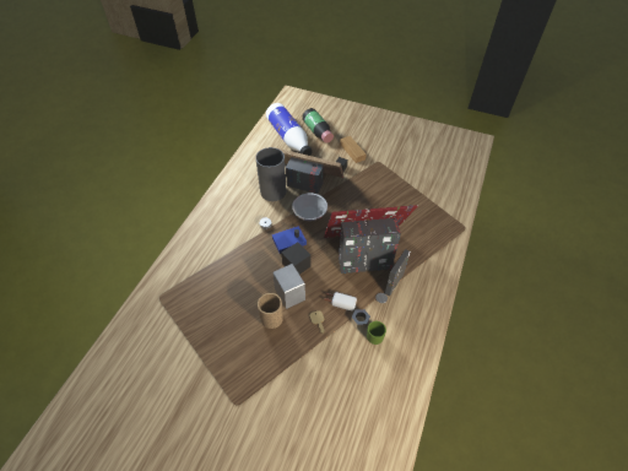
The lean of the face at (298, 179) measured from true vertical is 0 deg.
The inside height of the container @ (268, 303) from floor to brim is 5.6 centimeters.
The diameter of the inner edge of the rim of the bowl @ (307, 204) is 7.4 centimeters.
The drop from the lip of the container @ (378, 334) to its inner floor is 3.0 centimeters.
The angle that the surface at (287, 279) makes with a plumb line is 89 deg.
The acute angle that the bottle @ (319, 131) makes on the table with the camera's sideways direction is 62 deg.
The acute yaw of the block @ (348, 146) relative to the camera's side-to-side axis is 62 deg.
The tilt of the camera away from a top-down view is 38 deg.
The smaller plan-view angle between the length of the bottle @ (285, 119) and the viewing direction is 29 deg.
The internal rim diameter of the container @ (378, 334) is 3.1 centimeters.
